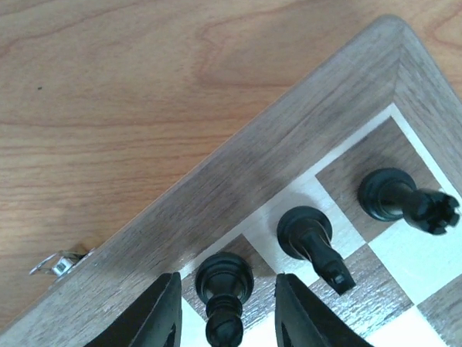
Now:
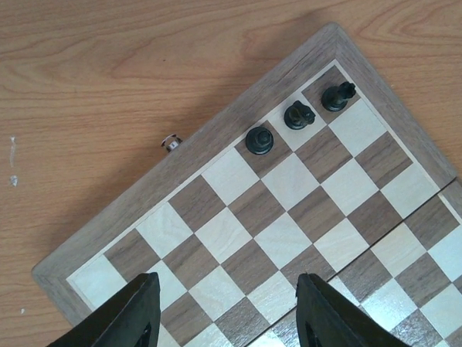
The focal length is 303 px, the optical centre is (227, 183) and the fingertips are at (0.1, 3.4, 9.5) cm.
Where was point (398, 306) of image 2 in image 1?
out of view
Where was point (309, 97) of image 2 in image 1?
[332, 188]
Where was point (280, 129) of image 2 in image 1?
[267, 251]
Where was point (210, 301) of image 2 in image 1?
out of view
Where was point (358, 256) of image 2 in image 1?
out of view
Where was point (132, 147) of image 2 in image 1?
out of view
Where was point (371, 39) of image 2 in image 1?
[457, 45]
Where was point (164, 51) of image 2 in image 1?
[38, 69]
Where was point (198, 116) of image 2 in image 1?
[114, 198]
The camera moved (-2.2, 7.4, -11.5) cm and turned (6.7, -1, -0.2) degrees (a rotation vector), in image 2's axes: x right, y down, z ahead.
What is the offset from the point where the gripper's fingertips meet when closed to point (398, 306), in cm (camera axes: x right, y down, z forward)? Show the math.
In image 1: out of view, so can't triangulate
Estimated depth ≈ 21.8 cm
Right of the camera ≈ 12.5 cm
Down from the camera ≈ 9.0 cm
From the fingertips = (right, down, depth) − fingertips = (12.5, 9.0, 21.8) − (0.1, 3.4, 9.5) = (12.4, 5.6, 12.3) cm
If I closed now, would that point be between the fingertips? no
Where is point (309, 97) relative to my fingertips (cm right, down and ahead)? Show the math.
In image 1: (332, 188)
Lens distortion: small
Corrected for the turn = (332, 188) rotated by (-6.7, 1, 0.2) degrees = (339, 224)
Disparity in y = 224 − 97 = 127 px
Pixels from centre = 224 − 183 = 41 px
Depth = (focal length × move down − pixels from centre × move ahead) ÷ disparity = (303 × 7.4 − 41 × (-11.5)) ÷ 127 = (2242.2 − (-471.5)) ÷ 127 = 2713.7 ÷ 127 = 21.4 cm
Right of the camera = (x − centre x) × depth ÷ focal length = (309 − 227) × 21.4 ÷ 303 = 5.8 cm
Down from the camera = (y − centre y) × depth ÷ focal length = (97 − 183) × 21.4 ÷ 303 = -6.1 cm
From the fingertips = (right, down, depth) − fingertips = (5.8, -6.1, 21.4) − (0.1, 3.4, 9.5) = (5.7, -9.5, 11.9) cm
If I closed now, would that point be between the fingertips? no
